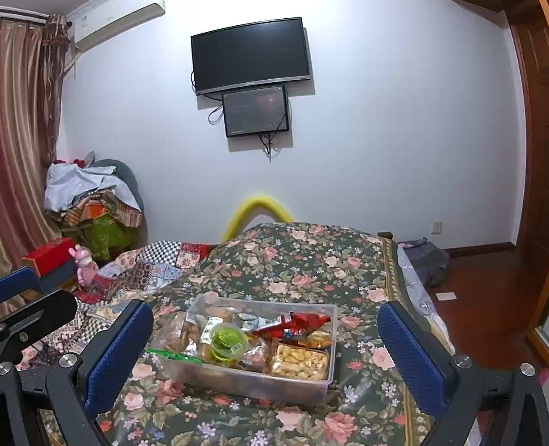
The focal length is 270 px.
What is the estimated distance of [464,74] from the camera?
1338 millimetres

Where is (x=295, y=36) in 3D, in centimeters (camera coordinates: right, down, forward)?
(13.9, -114.3, 135.9)

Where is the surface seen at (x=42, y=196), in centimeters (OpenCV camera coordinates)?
(-164.2, -20.5, 138.1)

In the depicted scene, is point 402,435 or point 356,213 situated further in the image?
point 356,213

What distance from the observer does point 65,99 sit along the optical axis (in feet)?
5.356

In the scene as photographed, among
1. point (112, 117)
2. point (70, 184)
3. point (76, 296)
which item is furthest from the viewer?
point (112, 117)

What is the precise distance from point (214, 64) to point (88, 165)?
124.6 cm

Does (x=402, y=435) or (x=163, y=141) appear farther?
(x=163, y=141)

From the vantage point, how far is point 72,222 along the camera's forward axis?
1360 mm

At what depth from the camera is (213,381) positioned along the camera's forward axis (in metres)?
0.341

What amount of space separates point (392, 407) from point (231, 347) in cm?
25.3

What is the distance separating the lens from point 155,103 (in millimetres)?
1624

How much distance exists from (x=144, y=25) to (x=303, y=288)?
2.074m

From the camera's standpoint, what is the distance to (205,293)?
649 millimetres

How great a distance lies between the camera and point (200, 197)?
1815mm

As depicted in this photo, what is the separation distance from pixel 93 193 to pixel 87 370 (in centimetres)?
180.7

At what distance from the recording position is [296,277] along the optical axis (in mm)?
749

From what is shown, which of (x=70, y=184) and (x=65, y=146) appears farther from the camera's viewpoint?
(x=65, y=146)

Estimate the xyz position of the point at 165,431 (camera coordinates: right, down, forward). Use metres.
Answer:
(-0.150, 0.291, 0.269)

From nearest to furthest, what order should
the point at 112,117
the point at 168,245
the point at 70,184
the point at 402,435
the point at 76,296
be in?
the point at 402,435, the point at 76,296, the point at 168,245, the point at 70,184, the point at 112,117

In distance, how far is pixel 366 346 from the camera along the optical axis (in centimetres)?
40.4

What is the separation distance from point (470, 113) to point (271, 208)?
1.628 meters

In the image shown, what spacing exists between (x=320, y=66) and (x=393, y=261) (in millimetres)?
1300
